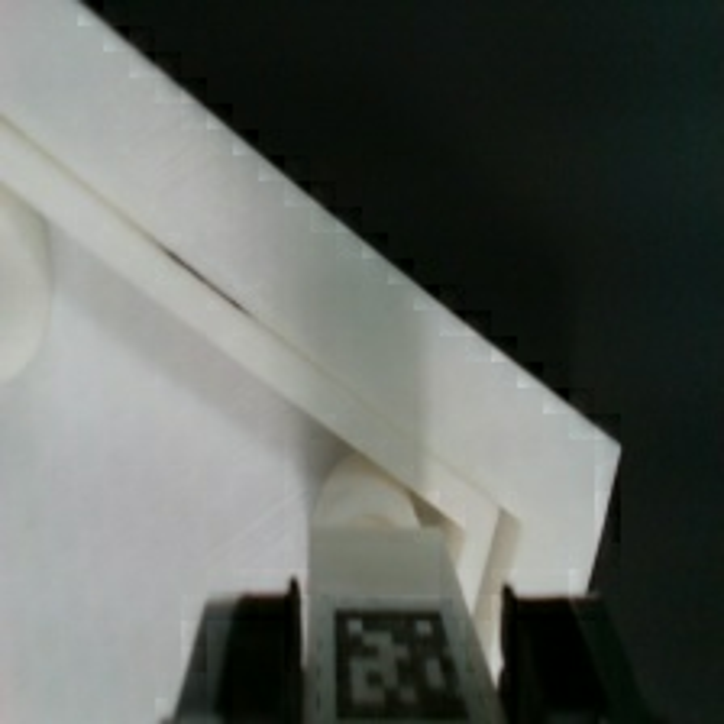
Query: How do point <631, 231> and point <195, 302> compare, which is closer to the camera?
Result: Point <195, 302>
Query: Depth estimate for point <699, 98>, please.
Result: Roughly 15.5 cm
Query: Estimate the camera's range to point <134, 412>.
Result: Roughly 14.7 cm
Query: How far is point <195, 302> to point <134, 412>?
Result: Roughly 4.1 cm
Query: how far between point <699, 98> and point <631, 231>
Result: Roughly 3.0 cm
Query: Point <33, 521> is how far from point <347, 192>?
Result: Roughly 10.5 cm
